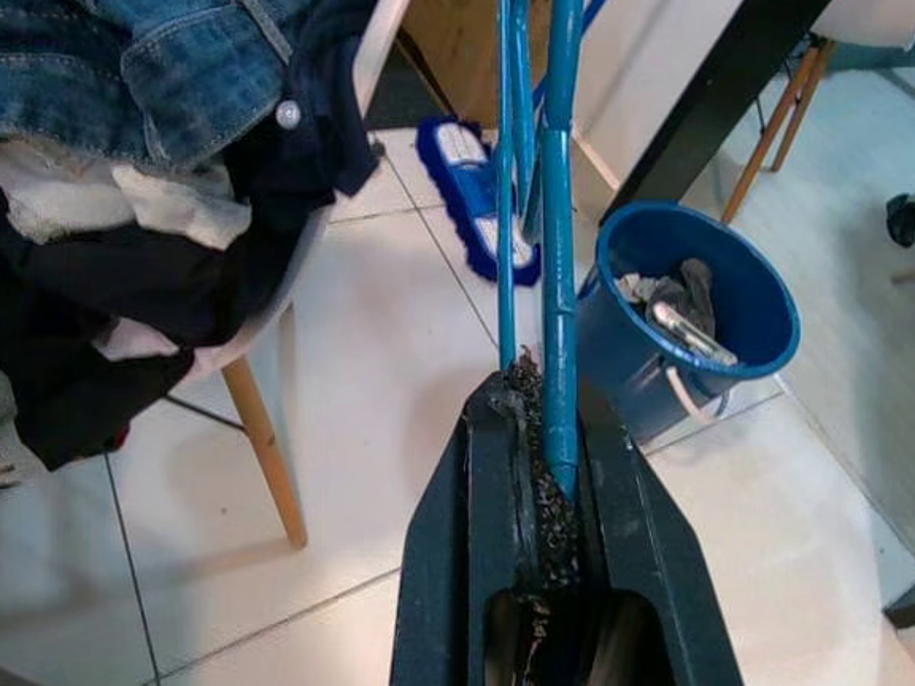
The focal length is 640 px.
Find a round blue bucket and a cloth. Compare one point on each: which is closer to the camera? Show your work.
Round blue bucket: pixel (658, 383), depth ≈ 86.3 cm
Cloth: pixel (64, 196), depth ≈ 29.7 cm
Depths: 29.7 < 86.3
Closer to the camera: cloth
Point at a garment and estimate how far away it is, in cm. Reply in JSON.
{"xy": [86, 61], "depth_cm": 28.6}
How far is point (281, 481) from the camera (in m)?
0.71
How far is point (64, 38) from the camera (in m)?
0.28
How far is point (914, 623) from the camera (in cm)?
97.3
